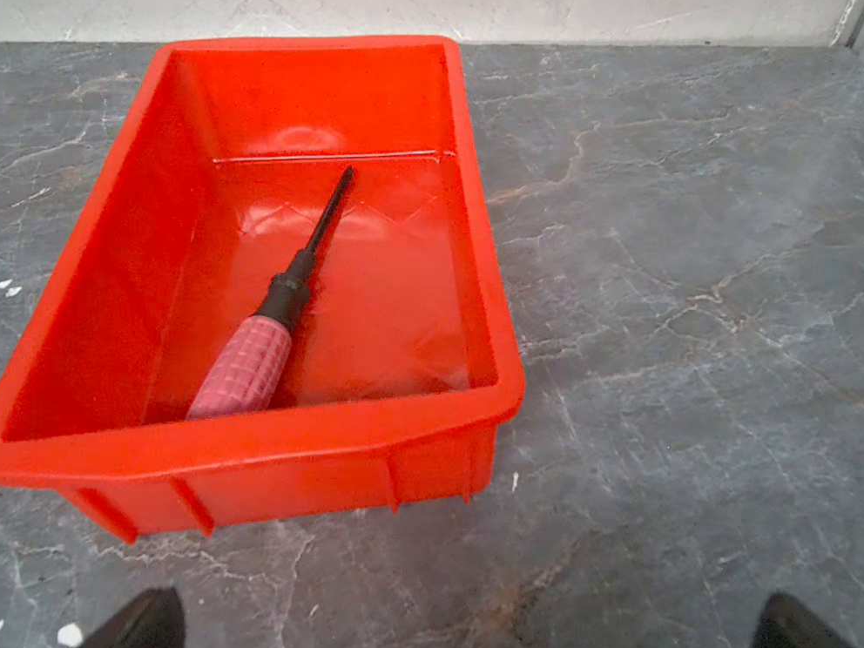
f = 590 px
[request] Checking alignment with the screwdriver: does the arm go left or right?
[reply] Left.
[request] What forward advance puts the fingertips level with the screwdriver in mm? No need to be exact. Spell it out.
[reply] Ninety-four millimetres.
